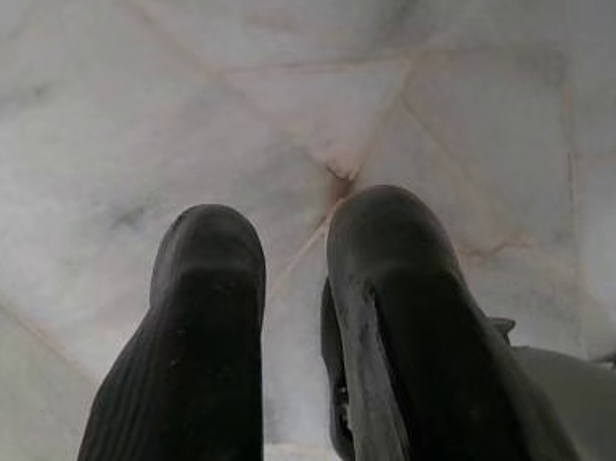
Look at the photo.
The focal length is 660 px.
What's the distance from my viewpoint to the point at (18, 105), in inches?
Around 24.9 inches.
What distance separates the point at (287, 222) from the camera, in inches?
Around 25.1 inches.
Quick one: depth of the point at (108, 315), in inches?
Around 25.4 inches.
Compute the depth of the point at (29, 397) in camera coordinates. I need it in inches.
Around 25.6 inches.
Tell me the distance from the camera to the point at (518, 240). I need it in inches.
Around 25.2 inches.
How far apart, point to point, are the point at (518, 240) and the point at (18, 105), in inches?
Around 20.0 inches.
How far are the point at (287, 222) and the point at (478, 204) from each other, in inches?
Around 7.2 inches.
